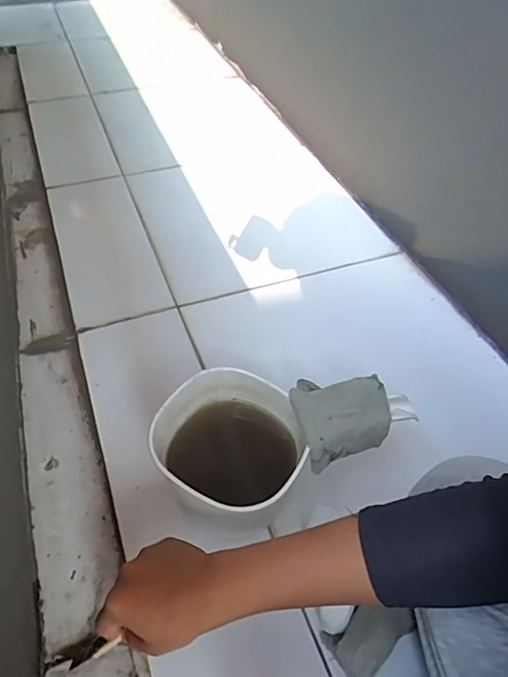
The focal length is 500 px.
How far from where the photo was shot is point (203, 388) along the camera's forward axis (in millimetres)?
531

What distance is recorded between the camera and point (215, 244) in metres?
0.816

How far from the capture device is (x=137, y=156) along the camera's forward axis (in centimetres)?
99.5

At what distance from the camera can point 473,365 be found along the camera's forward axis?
27.95 inches

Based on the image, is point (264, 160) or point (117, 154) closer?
point (117, 154)

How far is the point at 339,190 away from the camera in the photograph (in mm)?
980

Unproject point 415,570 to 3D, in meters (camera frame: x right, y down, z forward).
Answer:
(0.109, 0.156, 0.336)

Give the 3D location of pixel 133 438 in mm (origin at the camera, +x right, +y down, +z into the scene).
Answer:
(-144, 120, 600)

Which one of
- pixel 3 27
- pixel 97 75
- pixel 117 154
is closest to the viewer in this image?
pixel 117 154

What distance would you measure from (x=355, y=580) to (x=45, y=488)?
1.250ft

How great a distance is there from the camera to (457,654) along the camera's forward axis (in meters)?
0.352

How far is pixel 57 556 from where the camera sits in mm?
520

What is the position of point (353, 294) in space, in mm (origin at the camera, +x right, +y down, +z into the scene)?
(155, -68, 779)

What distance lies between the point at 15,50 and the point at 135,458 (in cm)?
132.9

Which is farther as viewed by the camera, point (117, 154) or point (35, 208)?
point (117, 154)

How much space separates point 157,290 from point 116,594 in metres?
0.496

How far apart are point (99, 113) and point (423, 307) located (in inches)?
33.10

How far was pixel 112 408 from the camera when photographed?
62.7cm

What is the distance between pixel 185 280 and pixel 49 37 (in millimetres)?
1133

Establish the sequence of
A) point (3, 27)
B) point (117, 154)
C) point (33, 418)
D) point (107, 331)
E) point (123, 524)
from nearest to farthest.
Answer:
point (123, 524), point (33, 418), point (107, 331), point (117, 154), point (3, 27)

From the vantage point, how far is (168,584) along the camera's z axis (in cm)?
37.9

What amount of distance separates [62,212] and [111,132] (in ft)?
0.910

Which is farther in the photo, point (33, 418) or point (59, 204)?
point (59, 204)
